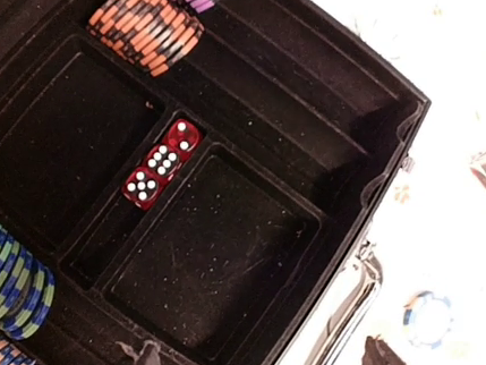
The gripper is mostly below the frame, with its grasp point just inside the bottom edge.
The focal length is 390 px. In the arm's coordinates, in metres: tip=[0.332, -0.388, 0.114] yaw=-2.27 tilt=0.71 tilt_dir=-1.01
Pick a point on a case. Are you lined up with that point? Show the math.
Case: pixel (185, 298)
Where the gripper would land, going straight down: (211, 306)
Offset right in the picture ≈ -0.014 m
Offset up in the picture ≈ 0.004 m
Picture right, in the arm's axes = (cos(yaw), sin(yaw)) = (cos(-2.27), sin(-2.27)) = (-0.644, -0.765)
Picture up, in the arm's axes = (-sin(yaw), cos(yaw)) = (0.765, -0.644)
Move = offset right × picture right + offset up × picture up = -0.014 × (-0.644, -0.765) + 0.004 × (0.765, -0.644) = (0.012, 0.008) m
Target = tip + move = (0.332, -0.388) + (0.012, 0.008) = (0.344, -0.380) m
Length of the move = √(0.012² + 0.008²) = 0.014 m
Lined up (within 0.02 m)? 0.014 < 0.02, so yes
